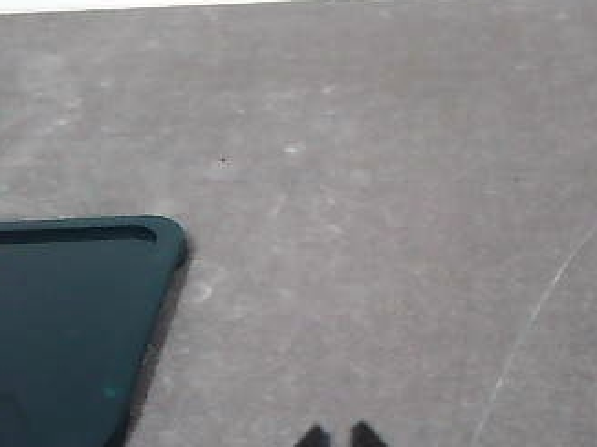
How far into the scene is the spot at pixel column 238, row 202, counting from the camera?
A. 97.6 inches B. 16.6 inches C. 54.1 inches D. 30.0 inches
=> B.
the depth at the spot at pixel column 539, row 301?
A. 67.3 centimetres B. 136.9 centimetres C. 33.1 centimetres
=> C.
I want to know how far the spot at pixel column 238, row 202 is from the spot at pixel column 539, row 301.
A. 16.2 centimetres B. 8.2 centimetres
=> A.
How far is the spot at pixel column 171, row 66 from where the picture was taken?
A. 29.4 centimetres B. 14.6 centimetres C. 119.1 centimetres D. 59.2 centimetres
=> D.
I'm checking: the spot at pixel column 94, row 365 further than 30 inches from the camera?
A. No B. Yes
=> A.
